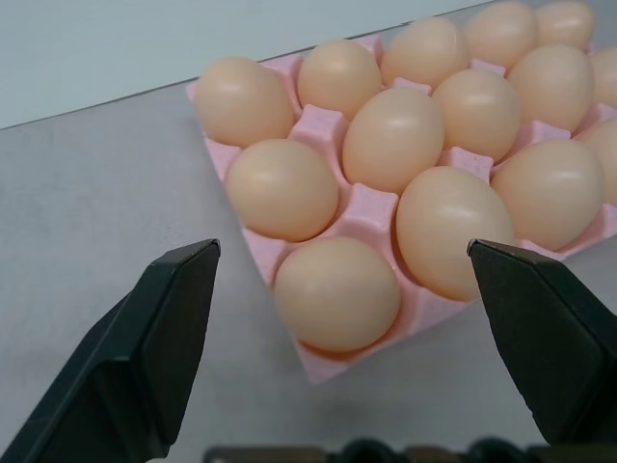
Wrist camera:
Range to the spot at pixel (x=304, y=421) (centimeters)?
13.1 cm.
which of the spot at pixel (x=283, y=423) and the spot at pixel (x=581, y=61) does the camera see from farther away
The spot at pixel (x=581, y=61).
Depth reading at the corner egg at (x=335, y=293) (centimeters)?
12.1 cm.
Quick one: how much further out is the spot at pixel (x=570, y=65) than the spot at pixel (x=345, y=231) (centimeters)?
2.8 cm.
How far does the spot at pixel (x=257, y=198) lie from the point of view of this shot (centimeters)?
13.7 cm.
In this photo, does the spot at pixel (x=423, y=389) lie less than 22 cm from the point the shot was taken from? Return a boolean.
True
